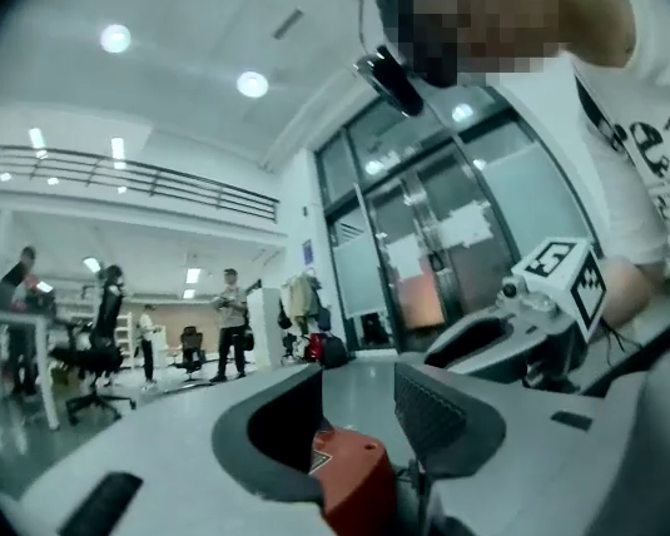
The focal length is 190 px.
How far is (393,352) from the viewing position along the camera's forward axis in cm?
247.4

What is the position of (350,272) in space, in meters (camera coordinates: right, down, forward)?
(0.260, 0.076, 3.278)

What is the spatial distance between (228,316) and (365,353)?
6.998 ft

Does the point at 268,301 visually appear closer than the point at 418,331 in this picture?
No

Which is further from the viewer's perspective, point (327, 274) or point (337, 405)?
point (327, 274)

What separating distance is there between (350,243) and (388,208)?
3.048 ft

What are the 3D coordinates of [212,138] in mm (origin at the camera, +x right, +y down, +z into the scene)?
(-3054, -3141, 3732)

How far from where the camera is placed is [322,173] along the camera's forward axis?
414.4 cm

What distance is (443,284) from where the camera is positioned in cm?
210.1

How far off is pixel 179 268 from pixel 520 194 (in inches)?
266.64

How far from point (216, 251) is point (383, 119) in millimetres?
4402

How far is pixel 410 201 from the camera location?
2.500 metres

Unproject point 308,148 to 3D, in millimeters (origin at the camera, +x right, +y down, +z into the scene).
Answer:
(-694, -2938, 4229)

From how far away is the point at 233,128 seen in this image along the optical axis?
3.720 m

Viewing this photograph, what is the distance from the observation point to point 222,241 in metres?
3.501

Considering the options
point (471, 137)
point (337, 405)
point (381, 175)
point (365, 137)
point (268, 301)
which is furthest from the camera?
point (268, 301)

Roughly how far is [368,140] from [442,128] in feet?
4.980

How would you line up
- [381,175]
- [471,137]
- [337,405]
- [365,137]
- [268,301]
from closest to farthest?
[337,405] → [471,137] → [381,175] → [365,137] → [268,301]

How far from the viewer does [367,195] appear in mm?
3075

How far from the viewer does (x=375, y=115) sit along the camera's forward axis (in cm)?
314.4

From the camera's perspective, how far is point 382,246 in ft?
9.193

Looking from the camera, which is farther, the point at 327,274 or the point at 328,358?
the point at 327,274

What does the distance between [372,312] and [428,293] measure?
3.197 ft
